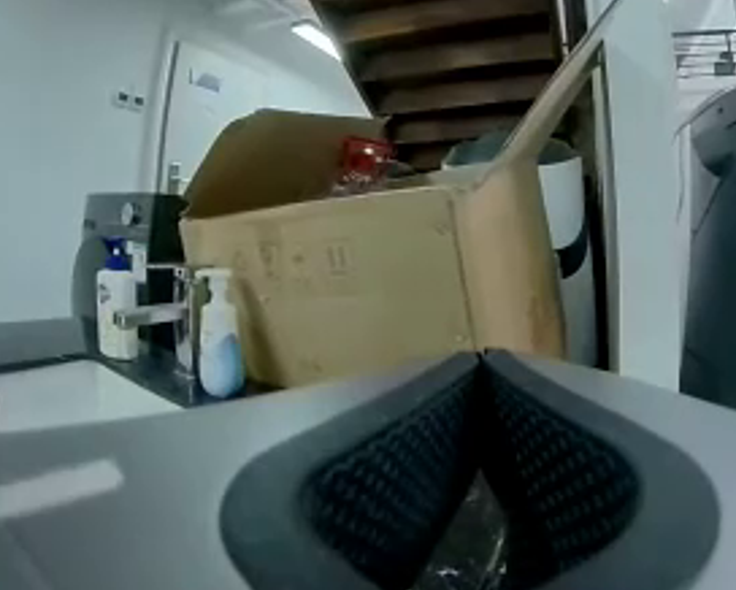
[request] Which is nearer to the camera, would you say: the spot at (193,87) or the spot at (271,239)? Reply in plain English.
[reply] The spot at (271,239) is closest.
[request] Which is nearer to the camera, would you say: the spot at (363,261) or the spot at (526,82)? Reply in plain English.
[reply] The spot at (363,261) is closest.
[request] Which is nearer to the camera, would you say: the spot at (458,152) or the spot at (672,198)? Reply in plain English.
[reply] The spot at (672,198) is closest.
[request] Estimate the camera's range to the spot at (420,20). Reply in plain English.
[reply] Around 1.71 m.
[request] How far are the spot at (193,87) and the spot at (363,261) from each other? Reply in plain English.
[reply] Approximately 2.87 m.
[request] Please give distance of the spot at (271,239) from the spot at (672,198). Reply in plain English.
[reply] The distance is about 0.58 m.
